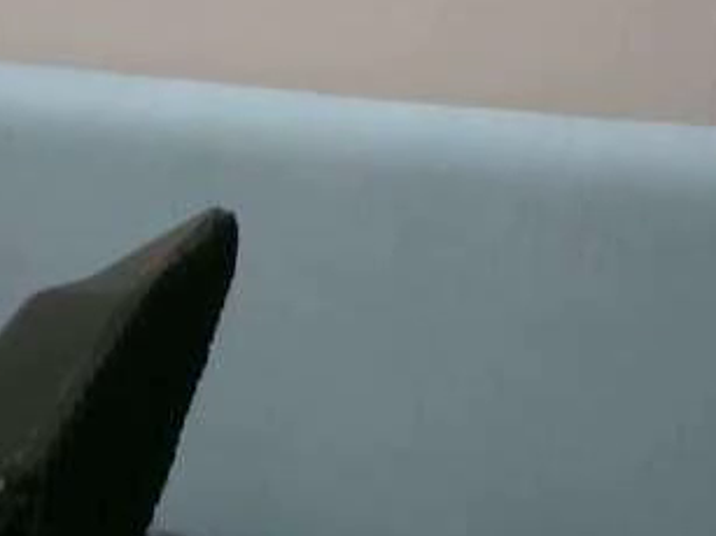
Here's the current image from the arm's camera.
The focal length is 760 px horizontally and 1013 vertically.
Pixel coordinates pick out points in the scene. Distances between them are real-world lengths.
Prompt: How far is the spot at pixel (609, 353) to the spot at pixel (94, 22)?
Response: 434 millimetres.

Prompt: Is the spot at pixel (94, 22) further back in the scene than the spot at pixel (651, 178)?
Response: Yes.

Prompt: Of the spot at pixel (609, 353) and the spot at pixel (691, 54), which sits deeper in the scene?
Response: The spot at pixel (691, 54).

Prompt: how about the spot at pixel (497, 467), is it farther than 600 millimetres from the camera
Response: No.

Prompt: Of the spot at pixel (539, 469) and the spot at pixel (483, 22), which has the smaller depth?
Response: The spot at pixel (539, 469).

